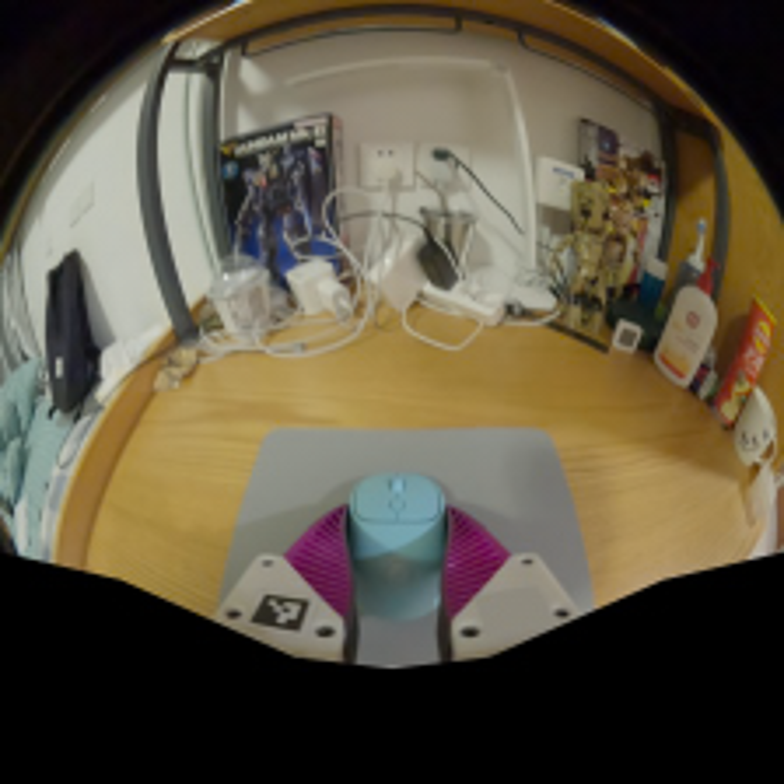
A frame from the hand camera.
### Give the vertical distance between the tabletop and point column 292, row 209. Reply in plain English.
Measured up from the tabletop, point column 292, row 209 is at 0.151 m.

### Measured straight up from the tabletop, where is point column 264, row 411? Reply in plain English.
Relative to the tabletop, the height of point column 264, row 411 is 0.000 m.

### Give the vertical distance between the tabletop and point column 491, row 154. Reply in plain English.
Relative to the tabletop, the height of point column 491, row 154 is 0.236 m.

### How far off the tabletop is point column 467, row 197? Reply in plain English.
Relative to the tabletop, the height of point column 467, row 197 is 0.149 m.

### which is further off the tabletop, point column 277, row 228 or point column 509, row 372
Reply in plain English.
Of point column 277, row 228 and point column 509, row 372, point column 277, row 228 is higher.

